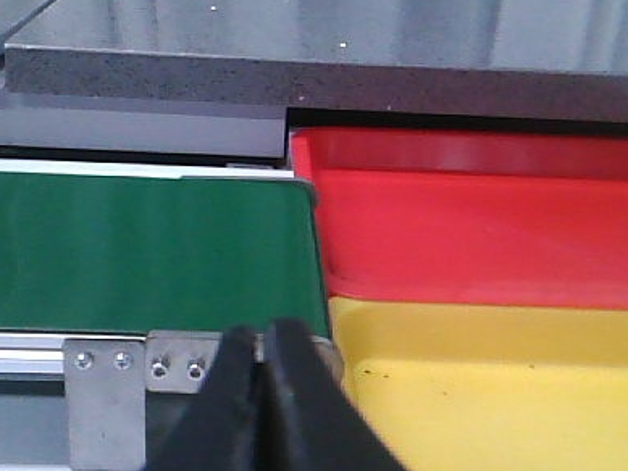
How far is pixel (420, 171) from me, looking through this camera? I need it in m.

0.650 m

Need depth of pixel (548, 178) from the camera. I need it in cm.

65.7 cm

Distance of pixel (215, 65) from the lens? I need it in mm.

594 mm

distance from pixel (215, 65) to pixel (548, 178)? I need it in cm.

28.3 cm

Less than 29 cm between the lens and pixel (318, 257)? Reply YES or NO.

NO

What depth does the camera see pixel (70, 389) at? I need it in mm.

330 mm

